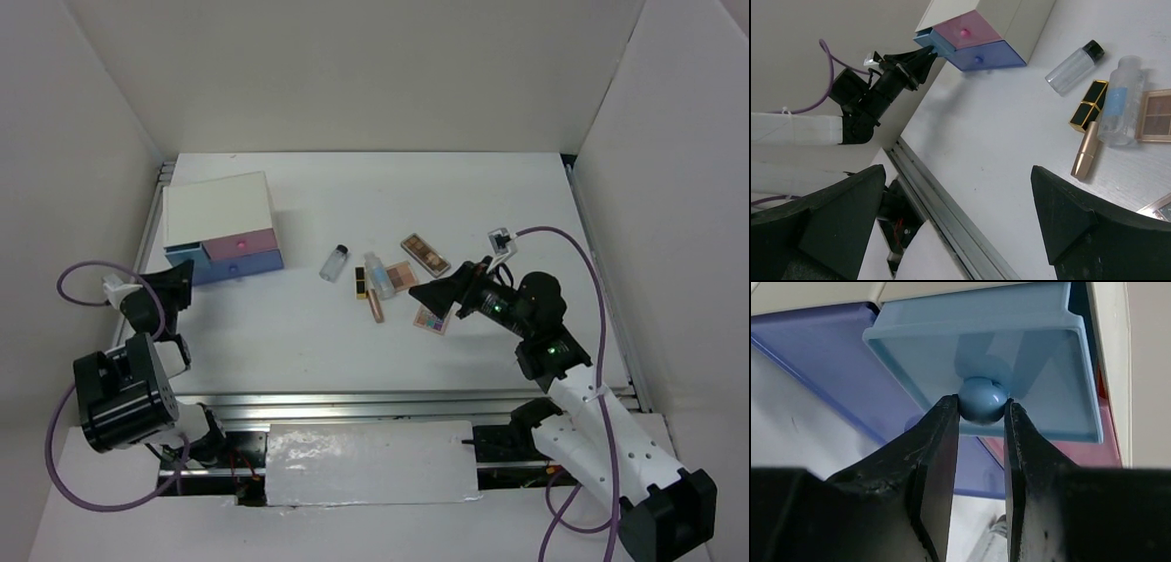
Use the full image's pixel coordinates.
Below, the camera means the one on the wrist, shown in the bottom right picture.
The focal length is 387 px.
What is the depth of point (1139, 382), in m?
0.724
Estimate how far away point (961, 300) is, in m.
0.132
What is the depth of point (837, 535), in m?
0.032
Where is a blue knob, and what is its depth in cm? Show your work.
Location: (980, 399)
Edge pixels: (975, 423), (988, 379)
Apparent size = √((988 - 975)² + (423 - 379)²) = 46 px
True size ≈ 1.7 cm
Distance = focal length · true size / apparent size = 387 · 1.7 / 46 = 14.3 cm
